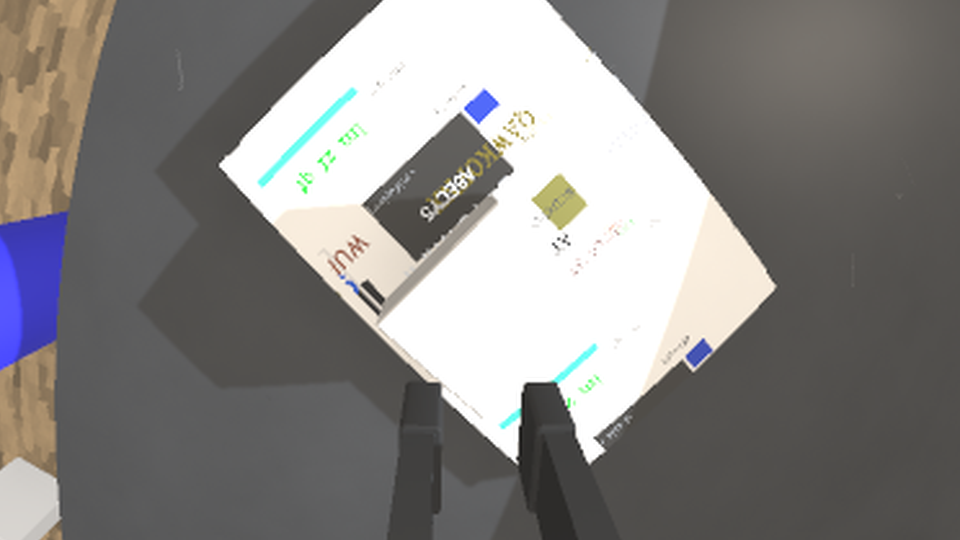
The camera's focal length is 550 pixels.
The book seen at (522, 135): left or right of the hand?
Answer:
I'm going with right.
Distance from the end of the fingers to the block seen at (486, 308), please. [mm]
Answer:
Roughly 61 millimetres.
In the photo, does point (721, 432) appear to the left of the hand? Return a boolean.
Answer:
False
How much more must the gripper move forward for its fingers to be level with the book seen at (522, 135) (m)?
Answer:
Looks like 0.095 metres.
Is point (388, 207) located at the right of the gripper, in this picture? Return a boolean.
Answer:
False
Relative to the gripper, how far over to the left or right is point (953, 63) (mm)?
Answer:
Best guess: 293 millimetres to the right.
